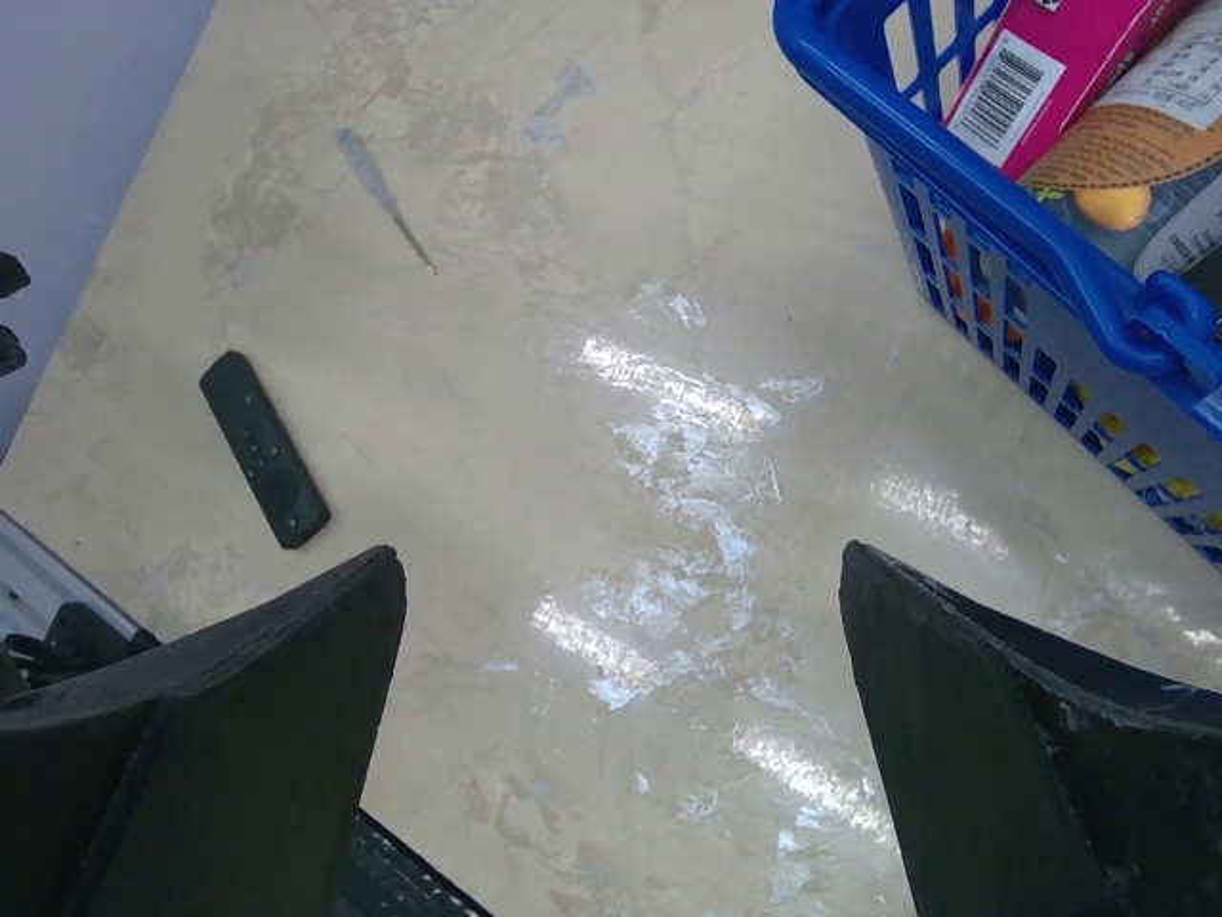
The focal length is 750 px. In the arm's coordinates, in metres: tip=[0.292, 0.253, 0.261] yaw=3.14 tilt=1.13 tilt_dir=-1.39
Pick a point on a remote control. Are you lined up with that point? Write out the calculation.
Remote control: at (264, 449)
Where the gripper would land if lowered straight down: (799, 605)
Gap right in the picture ≈ -0.340 m
Gap up in the picture ≈ 0.105 m
Picture right, in the arm's axes = (cos(yaw), sin(yaw)) = (cos(3.14), sin(3.14)) = (-1.000, 0.002)
Picture up, in the arm's axes = (-sin(yaw), cos(yaw)) = (-0.002, -1.000)
Move = gap right · picture right + gap up · picture up = -0.340 · (-1.000, 0.002) + 0.105 · (-0.002, -1.000) = (0.340, -0.106) m
Goal = tip + move = (0.292, 0.253) + (0.340, -0.106) = (0.632, 0.147) m
Distance to move = √(0.340² + (-0.106)²) = 0.356 m
Lined up (within 0.02 m)? 0.356 ≥ 0.02, so no
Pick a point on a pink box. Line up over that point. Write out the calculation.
Pink box: at (1053, 60)
Where the gripper would land if lowered straight down: (799, 605)
Gap right in the picture ≈ 0.110 m
Gap up in the picture ≈ 0.163 m
Picture right, in the arm's axes = (cos(yaw), sin(yaw)) = (cos(3.14), sin(3.14)) = (-1.000, 0.002)
Picture up, in the arm's axes = (-sin(yaw), cos(yaw)) = (-0.002, -1.000)
Move = gap right · picture right + gap up · picture up = 0.110 · (-1.000, 0.002) + 0.163 · (-0.002, -1.000) = (-0.110, -0.163) m
Goal = tip + move = (0.292, 0.253) + (-0.110, -0.163) = (0.182, 0.090) m
Distance to move = √((-0.110)² + (-0.163)²) = 0.197 m
Already lined up (within 0.02 m)? 0.197 ≥ 0.02, so no
